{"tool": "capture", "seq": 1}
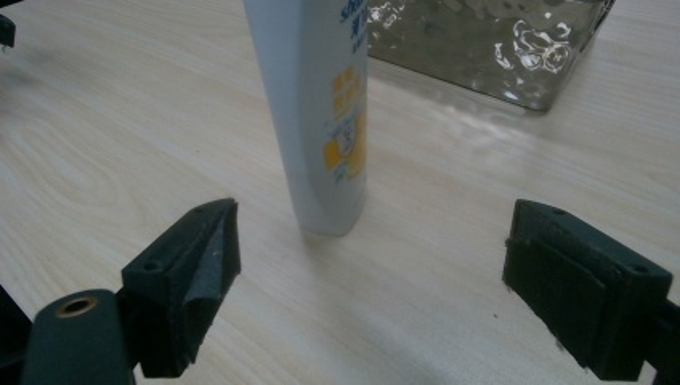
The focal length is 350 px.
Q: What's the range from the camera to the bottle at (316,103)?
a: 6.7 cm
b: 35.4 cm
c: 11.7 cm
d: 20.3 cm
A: c: 11.7 cm
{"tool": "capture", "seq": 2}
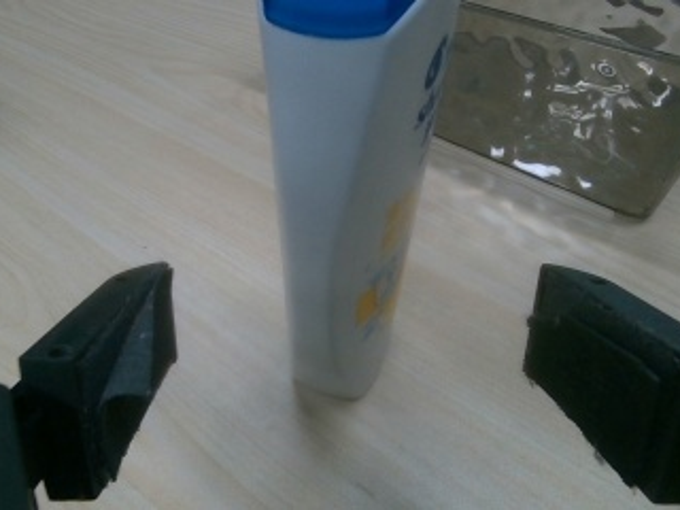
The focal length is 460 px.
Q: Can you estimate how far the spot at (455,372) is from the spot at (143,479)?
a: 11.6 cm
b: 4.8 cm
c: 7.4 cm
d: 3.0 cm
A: a: 11.6 cm
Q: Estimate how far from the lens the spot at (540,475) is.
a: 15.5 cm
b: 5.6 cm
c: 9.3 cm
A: a: 15.5 cm
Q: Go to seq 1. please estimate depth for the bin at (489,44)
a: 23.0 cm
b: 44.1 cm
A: a: 23.0 cm
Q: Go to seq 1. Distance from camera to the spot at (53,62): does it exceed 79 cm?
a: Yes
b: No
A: b: No
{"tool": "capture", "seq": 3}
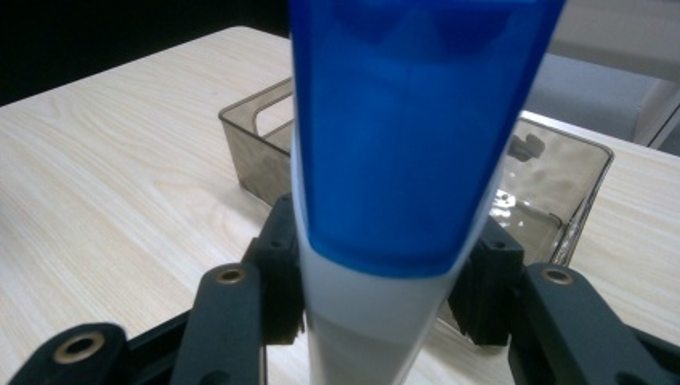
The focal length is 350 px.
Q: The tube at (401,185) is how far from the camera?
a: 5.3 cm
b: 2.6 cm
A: a: 5.3 cm
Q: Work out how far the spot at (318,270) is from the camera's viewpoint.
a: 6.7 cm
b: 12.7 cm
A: a: 6.7 cm
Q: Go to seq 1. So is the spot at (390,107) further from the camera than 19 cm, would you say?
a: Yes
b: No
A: a: Yes
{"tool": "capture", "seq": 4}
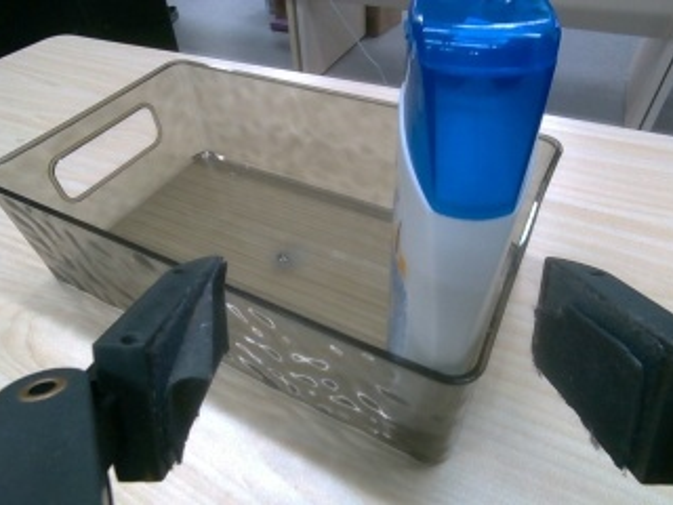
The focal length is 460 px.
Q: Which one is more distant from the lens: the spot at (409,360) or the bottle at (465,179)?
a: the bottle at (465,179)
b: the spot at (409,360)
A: b: the spot at (409,360)
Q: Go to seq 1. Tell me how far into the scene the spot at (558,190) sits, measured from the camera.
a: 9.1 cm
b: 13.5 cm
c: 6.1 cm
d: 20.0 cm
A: d: 20.0 cm
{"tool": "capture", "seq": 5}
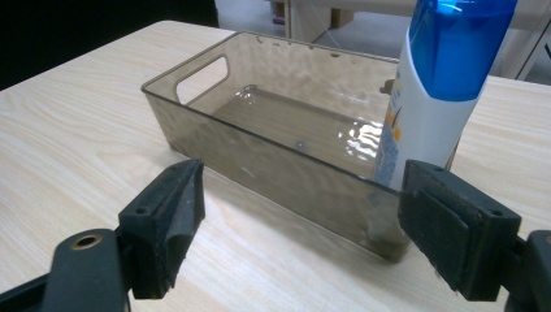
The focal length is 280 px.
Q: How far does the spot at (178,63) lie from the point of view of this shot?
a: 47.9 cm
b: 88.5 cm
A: a: 47.9 cm
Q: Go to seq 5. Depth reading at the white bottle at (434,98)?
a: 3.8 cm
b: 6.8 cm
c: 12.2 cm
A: c: 12.2 cm
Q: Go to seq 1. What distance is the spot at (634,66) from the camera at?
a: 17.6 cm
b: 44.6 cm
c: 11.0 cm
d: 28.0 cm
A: d: 28.0 cm
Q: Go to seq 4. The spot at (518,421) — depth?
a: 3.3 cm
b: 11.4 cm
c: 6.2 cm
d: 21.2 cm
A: d: 21.2 cm
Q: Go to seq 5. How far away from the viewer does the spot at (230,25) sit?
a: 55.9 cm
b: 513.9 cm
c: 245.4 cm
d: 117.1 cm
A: c: 245.4 cm
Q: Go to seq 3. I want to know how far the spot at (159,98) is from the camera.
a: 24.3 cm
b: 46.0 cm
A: b: 46.0 cm
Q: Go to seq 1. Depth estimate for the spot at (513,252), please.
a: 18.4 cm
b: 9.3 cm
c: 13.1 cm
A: b: 9.3 cm
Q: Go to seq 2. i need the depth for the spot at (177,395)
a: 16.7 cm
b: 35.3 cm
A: a: 16.7 cm
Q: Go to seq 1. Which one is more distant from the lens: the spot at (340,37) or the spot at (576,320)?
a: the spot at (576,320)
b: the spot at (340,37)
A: b: the spot at (340,37)
